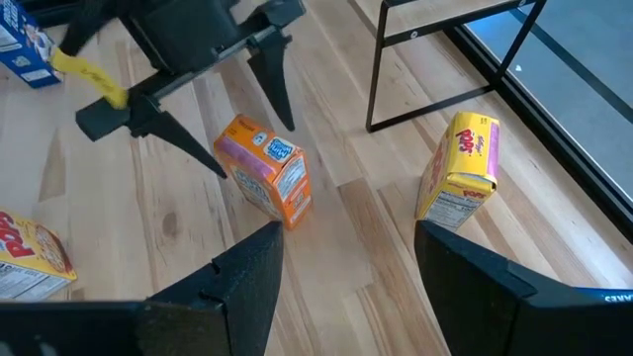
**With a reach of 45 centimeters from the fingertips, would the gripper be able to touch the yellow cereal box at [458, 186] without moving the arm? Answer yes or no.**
yes

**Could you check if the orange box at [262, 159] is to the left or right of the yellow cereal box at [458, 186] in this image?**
left

